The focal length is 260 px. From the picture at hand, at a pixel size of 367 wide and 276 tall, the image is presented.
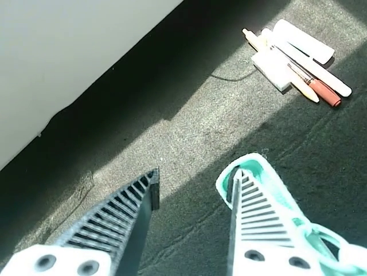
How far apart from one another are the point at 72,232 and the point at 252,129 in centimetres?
26.2

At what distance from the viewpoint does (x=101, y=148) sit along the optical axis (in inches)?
14.40

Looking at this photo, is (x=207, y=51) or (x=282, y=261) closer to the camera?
(x=282, y=261)

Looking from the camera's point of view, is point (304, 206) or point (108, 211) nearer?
point (108, 211)

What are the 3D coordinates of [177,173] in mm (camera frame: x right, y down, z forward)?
(0, 51, 328)

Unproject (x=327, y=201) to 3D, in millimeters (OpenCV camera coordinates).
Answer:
(160, 73, 281)

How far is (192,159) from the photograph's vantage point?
327mm

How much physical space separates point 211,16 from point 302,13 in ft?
0.361

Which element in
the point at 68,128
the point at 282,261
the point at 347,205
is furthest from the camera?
the point at 68,128

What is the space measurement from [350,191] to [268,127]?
0.106m

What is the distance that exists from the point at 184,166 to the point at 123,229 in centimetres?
24.0

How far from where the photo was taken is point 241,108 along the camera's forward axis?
0.321 m

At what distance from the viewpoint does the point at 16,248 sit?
1.225 feet

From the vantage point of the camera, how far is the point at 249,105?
319 mm

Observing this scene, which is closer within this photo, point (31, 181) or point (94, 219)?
point (94, 219)

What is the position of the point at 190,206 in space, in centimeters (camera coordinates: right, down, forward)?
(1.5, 8.7, 31.0)

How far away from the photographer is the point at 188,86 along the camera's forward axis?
342 mm

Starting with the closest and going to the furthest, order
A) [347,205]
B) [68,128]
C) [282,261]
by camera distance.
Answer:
[282,261] → [347,205] → [68,128]

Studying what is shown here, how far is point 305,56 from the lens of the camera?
308 mm

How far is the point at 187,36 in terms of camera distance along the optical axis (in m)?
0.352

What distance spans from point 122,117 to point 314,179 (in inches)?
9.90

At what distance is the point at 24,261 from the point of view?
0.226 ft

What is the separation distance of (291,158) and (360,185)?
0.071 meters
